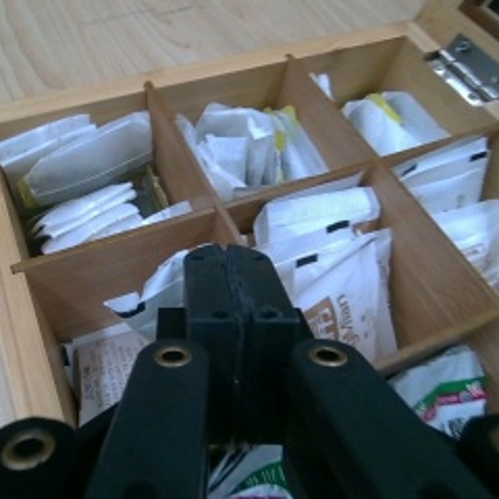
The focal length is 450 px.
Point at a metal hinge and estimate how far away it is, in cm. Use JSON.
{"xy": [466, 67], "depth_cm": 21.5}
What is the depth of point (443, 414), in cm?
14.2
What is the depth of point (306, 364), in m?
0.068
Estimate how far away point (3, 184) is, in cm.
16.4
